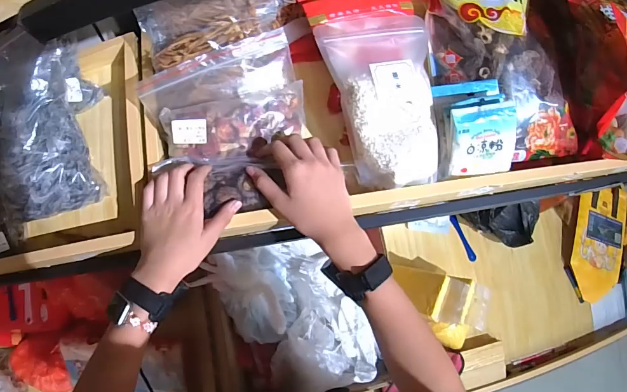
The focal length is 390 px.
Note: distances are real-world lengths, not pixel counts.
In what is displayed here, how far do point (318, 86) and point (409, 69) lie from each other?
5.97 inches

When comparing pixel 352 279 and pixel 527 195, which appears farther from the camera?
pixel 527 195

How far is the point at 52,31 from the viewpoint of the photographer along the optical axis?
0.588 feet

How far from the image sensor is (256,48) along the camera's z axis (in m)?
0.455

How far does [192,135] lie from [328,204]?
17.9 centimetres

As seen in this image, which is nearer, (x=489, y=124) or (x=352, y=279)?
(x=352, y=279)

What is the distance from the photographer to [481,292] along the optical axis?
75.6 centimetres

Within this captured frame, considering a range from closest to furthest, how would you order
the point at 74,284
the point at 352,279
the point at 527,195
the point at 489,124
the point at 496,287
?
1. the point at 352,279
2. the point at 489,124
3. the point at 527,195
4. the point at 74,284
5. the point at 496,287

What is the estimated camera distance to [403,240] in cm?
89.0

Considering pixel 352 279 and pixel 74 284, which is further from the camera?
pixel 74 284

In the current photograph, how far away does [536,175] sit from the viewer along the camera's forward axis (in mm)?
497

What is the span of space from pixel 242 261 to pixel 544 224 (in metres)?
0.798

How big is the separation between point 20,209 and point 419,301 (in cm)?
72.9

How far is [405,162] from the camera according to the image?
45.9cm

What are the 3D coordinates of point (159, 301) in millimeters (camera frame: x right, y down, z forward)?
(-159, 111, 375)

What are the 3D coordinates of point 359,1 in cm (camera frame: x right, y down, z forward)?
(6.9, -25.1, 45.9)

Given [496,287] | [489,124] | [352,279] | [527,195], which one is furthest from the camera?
[496,287]

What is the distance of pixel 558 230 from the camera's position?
3.005 feet

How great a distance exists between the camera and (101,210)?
488 millimetres

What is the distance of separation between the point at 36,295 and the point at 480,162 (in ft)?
2.786

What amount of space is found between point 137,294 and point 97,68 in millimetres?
400

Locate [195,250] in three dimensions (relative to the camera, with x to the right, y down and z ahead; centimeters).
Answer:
(-13.1, 6.1, 41.6)

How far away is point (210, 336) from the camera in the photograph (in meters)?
0.754
